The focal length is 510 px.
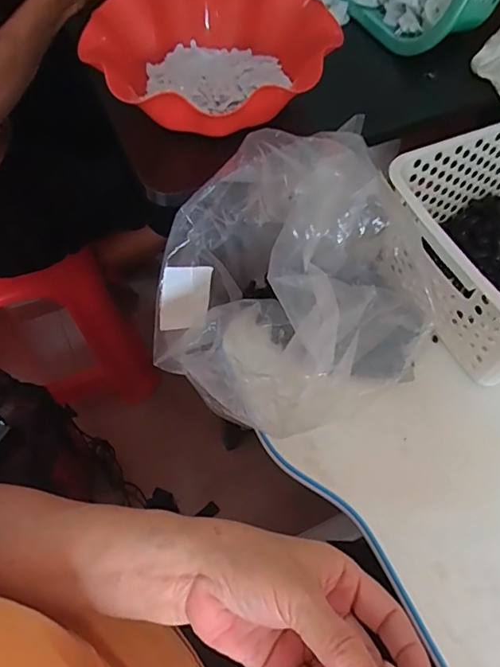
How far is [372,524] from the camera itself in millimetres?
409

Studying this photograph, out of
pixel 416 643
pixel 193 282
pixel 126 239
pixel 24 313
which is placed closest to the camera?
pixel 416 643

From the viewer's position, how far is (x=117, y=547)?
28.7cm

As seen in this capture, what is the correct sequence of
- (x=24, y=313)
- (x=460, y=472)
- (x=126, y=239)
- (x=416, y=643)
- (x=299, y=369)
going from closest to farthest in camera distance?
(x=416, y=643) → (x=299, y=369) → (x=460, y=472) → (x=126, y=239) → (x=24, y=313)

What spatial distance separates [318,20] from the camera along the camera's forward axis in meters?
0.509

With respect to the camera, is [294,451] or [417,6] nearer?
[294,451]

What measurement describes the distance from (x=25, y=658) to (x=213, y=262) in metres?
0.337

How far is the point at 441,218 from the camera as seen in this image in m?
0.560

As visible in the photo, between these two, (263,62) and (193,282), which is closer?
(193,282)

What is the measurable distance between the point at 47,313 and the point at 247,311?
2.994ft

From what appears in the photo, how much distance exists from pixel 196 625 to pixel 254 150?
0.355m

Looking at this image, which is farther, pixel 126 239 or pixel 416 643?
pixel 126 239

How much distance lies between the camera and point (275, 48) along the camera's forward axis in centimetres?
55.8

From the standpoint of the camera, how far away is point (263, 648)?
0.885 feet

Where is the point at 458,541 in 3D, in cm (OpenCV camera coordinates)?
(16.2, 16.2, 39.9)

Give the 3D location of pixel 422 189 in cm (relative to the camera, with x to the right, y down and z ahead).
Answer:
(17.0, -14.2, 50.9)

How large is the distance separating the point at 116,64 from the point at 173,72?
0.062 meters

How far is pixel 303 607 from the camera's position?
245 mm

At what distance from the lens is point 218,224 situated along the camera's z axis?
0.457 metres

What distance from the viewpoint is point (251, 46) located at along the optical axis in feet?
1.867

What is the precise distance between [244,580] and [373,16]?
25.61 inches

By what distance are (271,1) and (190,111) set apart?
244 millimetres

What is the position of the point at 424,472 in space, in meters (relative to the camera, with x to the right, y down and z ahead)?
(0.142, 0.114, 0.419)
